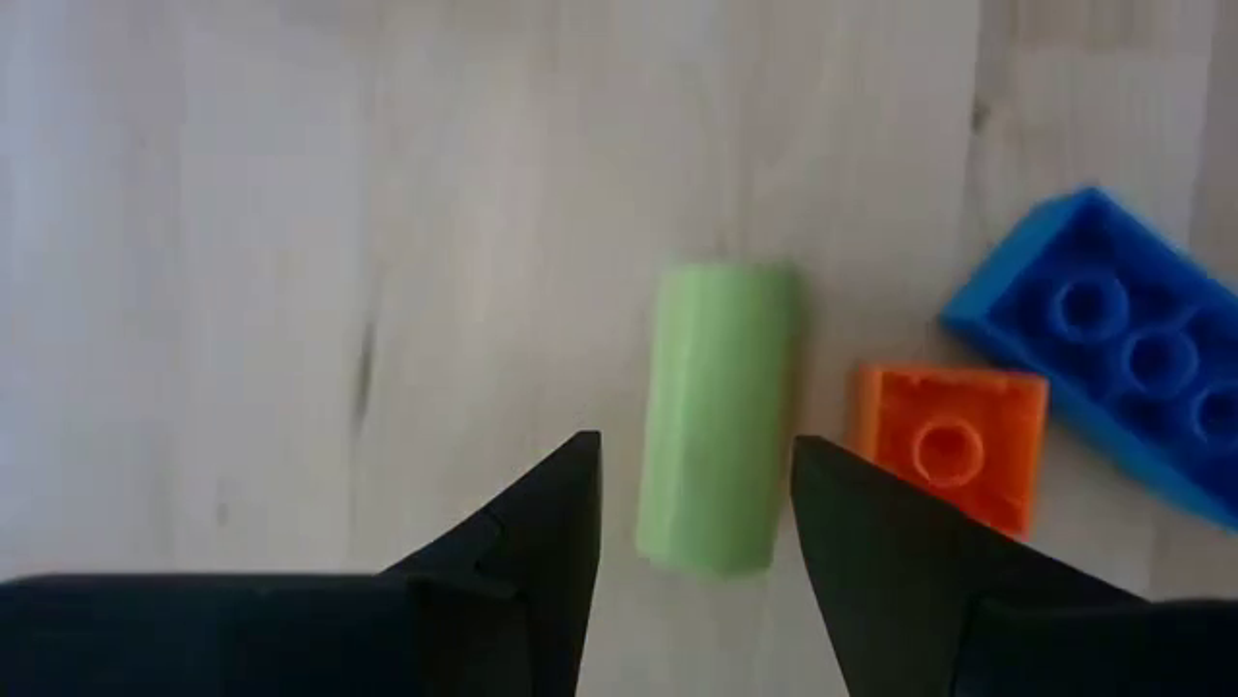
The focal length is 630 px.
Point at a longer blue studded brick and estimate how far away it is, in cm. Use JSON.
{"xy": [1090, 308], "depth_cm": 11.8}
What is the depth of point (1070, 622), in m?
0.046
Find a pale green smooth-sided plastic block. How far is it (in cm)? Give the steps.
Position in the image: (728, 303)
Endpoints: (703, 574), (733, 264)
Size in the image = sqrt((733 - 703)^2 + (574 - 264)^2) = 311 px
Physical size ≈ 6.3 cm
Depth = focal length * physical size / size in the image = 630 * 6.3 / 311 = 12.8 cm
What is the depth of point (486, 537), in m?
0.068
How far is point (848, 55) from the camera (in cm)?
13.9
